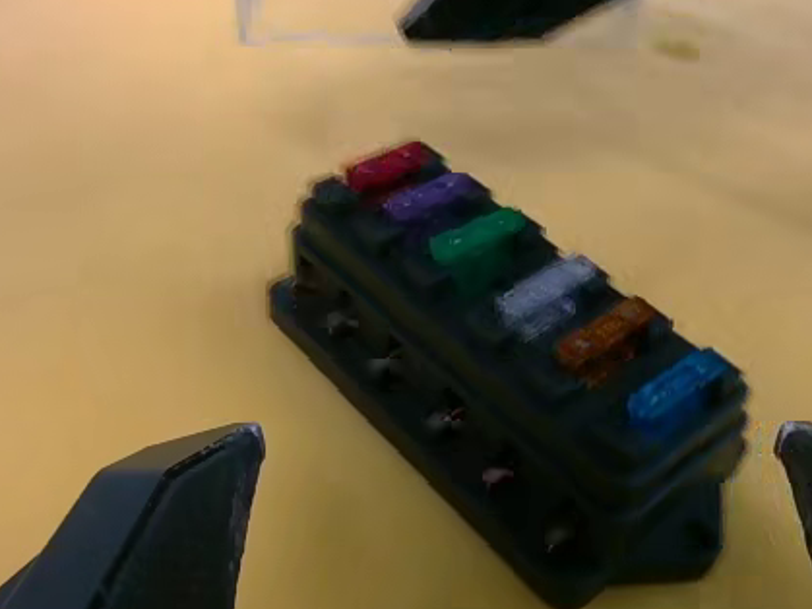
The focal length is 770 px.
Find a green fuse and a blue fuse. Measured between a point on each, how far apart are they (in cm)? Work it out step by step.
Green fuse: pixel (475, 249), depth ~ 14.2 cm
Blue fuse: pixel (677, 394), depth ~ 12.4 cm
Offset across the image ~ 4.2 cm
Depth offset = 14.2 - 12.4 = 1.8 cm
Straight-line distance = sqrt(offset across the image**2 + depth offset**2) = sqrt(4.2**2 + 1.8**2) = 4.6 cm
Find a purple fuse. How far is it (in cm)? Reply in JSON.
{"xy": [419, 204], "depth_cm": 15.1}
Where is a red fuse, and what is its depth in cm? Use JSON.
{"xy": [376, 175], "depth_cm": 15.6}
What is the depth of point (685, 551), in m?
0.13
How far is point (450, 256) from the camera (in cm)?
14.0
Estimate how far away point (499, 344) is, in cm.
13.0
